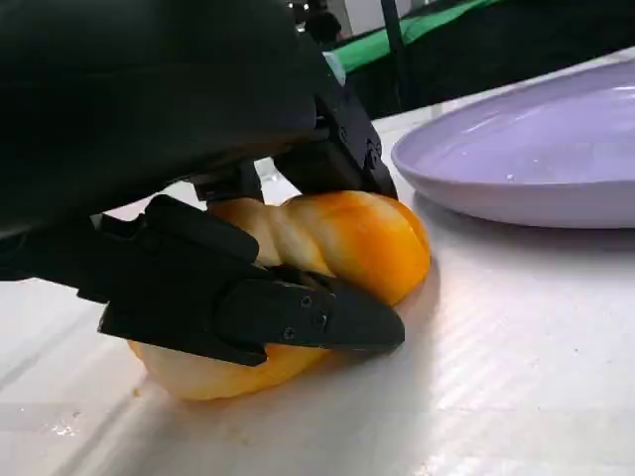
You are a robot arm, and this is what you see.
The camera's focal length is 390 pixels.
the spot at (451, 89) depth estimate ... 0.813 m
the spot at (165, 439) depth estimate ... 0.116 m
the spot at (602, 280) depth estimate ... 0.117 m
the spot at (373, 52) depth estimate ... 0.868 m
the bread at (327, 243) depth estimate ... 0.123 m
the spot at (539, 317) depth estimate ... 0.111 m
